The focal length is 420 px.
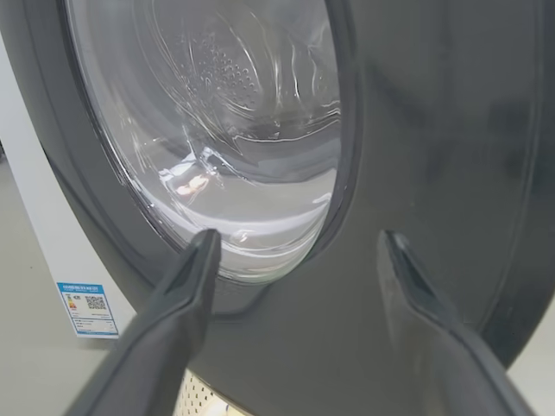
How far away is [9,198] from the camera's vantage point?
3.423 ft

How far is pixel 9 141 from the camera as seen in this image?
474 mm

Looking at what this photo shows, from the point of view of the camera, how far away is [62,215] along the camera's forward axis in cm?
52.8

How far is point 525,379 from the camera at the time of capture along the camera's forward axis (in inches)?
24.01

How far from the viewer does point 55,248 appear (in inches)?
22.17

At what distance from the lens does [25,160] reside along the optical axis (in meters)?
0.49

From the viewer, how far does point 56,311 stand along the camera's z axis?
74.2 centimetres

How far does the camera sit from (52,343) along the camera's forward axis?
2.247 ft
